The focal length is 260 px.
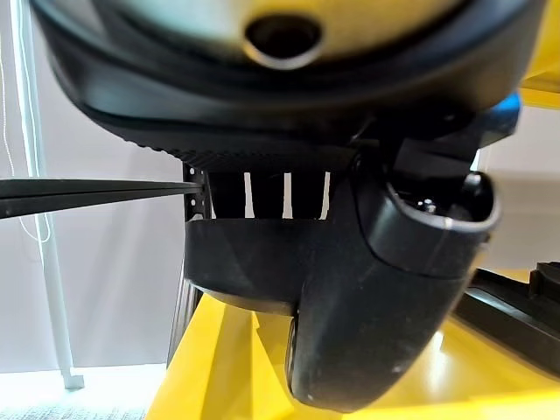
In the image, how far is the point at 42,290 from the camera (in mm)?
869

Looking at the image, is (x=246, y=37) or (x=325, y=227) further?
(x=325, y=227)

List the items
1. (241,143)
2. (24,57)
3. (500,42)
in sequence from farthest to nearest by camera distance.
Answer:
(24,57), (241,143), (500,42)

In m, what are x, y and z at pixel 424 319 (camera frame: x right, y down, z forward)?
(0.035, 0.026, 0.070)

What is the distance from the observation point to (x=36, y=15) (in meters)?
0.04

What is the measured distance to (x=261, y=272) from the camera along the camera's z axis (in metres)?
0.10

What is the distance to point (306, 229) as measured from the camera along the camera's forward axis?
89 mm

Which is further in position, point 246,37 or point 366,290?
point 366,290

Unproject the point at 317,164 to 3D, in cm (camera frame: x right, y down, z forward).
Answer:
(0.7, -1.6, 7.6)

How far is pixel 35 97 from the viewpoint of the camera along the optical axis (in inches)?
30.42

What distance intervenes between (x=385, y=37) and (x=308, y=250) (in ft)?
0.20

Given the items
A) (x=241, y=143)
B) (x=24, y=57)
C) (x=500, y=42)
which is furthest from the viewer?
(x=24, y=57)

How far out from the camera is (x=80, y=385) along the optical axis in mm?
859

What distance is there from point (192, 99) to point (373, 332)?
0.07m

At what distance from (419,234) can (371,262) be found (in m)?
0.01

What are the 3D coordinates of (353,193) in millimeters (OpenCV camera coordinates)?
(16, -7, 68)

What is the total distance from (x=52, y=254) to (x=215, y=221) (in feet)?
3.48

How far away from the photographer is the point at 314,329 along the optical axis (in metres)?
0.08

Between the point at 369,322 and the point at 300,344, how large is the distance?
0.03m

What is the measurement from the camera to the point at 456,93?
0.05 m

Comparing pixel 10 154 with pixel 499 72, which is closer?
pixel 499 72

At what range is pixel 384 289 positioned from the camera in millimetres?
69

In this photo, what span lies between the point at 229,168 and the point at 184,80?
42 mm
